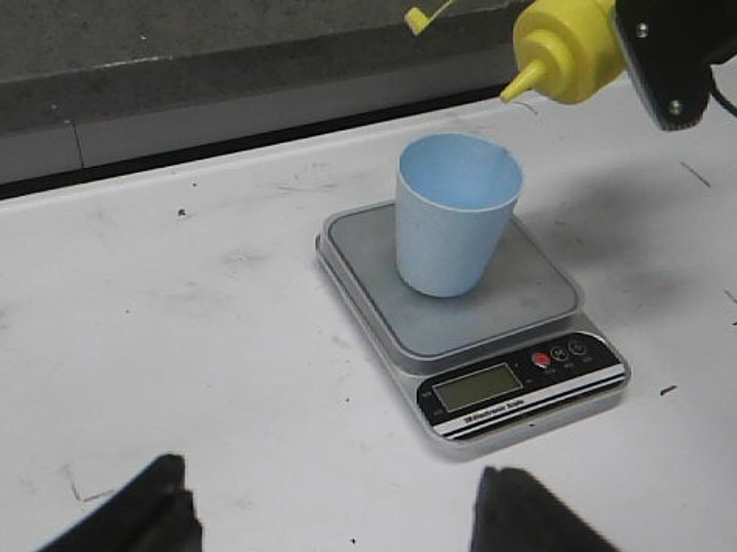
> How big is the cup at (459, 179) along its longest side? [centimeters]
Roughly 10.0 cm.
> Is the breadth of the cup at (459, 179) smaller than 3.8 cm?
No.
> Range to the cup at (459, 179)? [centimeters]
Roughly 48.3 cm.
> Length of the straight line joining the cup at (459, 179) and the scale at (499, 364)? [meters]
Roughly 0.120 m.
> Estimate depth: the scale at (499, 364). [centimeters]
Roughly 48.2 cm.
